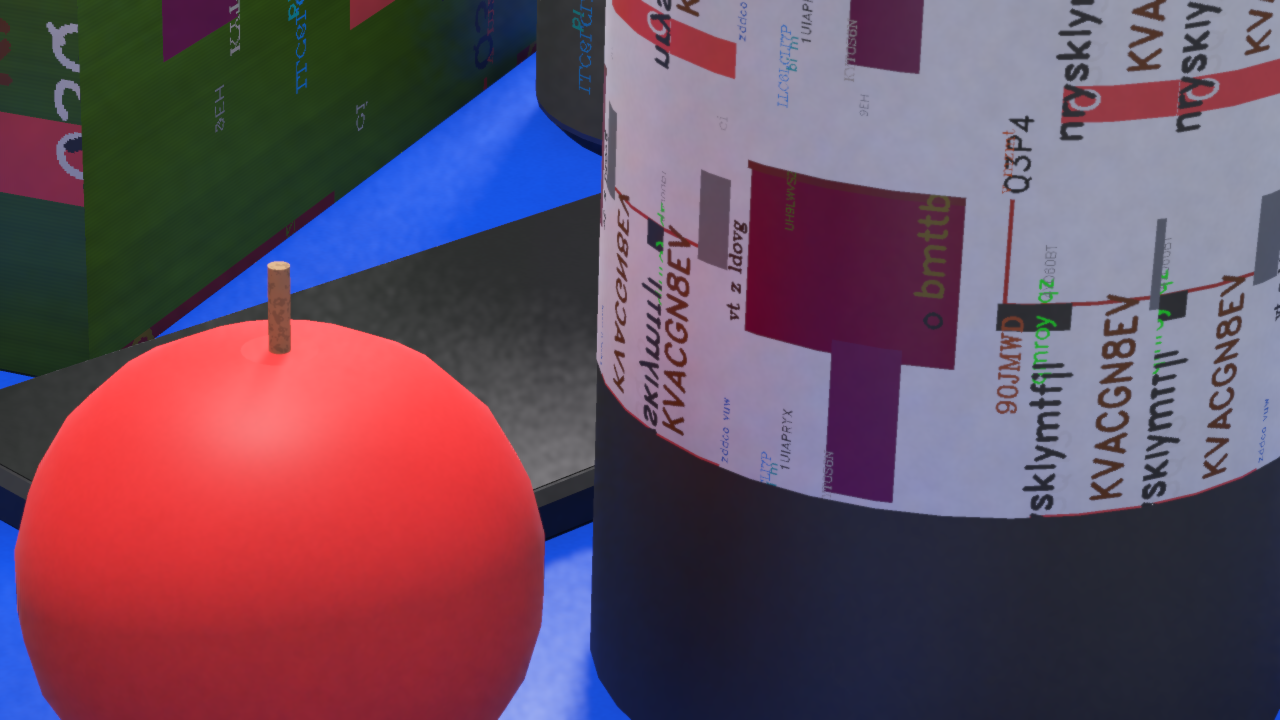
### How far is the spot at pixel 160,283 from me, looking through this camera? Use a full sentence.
The camera sees the spot at pixel 160,283 at a depth of 54.5 cm.

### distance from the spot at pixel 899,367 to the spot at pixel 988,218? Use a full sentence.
The direct distance between the spot at pixel 899,367 and the spot at pixel 988,218 works out to 2.0 cm.

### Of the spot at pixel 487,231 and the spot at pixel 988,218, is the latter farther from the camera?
no

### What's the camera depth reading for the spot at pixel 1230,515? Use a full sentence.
In this image, the depth of the spot at pixel 1230,515 is roughly 42.2 cm.

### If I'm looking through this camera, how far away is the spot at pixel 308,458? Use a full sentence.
The camera sees the spot at pixel 308,458 at a depth of 39.4 cm.

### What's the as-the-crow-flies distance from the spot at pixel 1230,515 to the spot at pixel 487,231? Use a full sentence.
The distance separating the spot at pixel 1230,515 and the spot at pixel 487,231 is roughly 17.8 cm.

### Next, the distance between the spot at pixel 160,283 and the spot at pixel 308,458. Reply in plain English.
Straight-line distance, the spot at pixel 160,283 to the spot at pixel 308,458: 15.7 cm.

